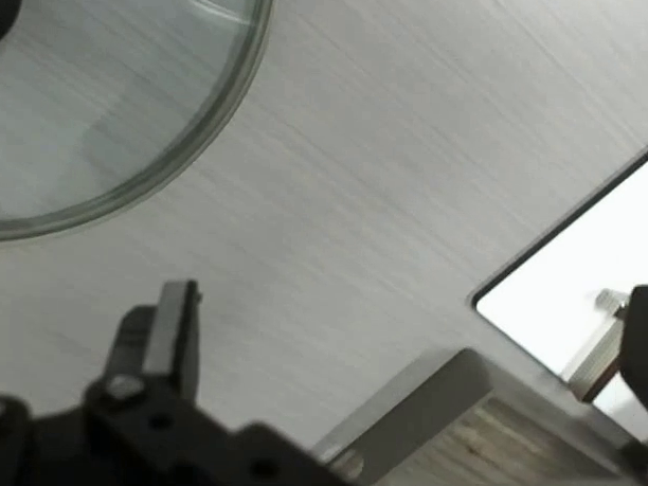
Depth of the point at [642, 172] from the viewer? No need to be exact. Answer in a sentence. Answer: The point at [642, 172] is at a depth of 39cm.
Depth of the grey tray seen at [419, 413] from the viewer? No need to be exact. Answer in a sentence. Answer: The camera sees the grey tray seen at [419, 413] at a depth of 44cm.
I'd like to know which is nearer the camera: the point at [633, 66] or the point at [546, 465]. Answer in a sentence. Answer: Between the point at [633, 66] and the point at [546, 465], the one more in the foreground is the point at [633, 66].
What depth does the camera see the point at [364, 129] at? No need to be exact. Answer in a sentence. Answer: The z-distance from the camera to the point at [364, 129] is 35cm.
